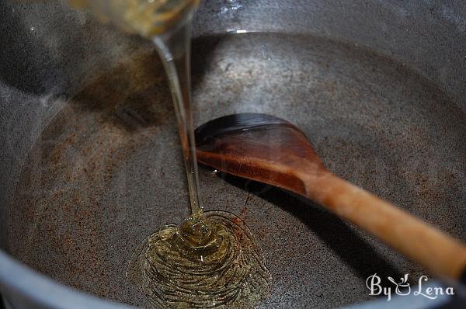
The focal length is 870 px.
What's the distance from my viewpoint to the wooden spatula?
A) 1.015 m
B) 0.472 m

B

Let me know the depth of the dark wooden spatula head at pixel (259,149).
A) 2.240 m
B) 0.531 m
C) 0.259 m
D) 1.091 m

B

